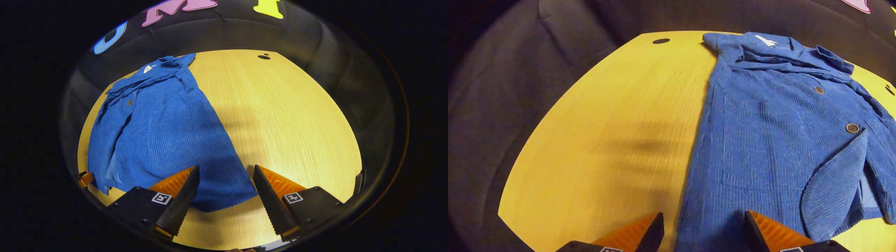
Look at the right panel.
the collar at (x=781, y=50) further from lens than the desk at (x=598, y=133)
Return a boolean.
True

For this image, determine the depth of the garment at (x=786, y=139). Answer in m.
0.176 meters.

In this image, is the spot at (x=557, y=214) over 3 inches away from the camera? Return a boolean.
True

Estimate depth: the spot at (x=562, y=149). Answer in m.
0.241 meters.

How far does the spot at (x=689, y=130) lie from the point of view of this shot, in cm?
21.7 centimeters.

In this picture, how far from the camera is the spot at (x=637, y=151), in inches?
8.2 inches.

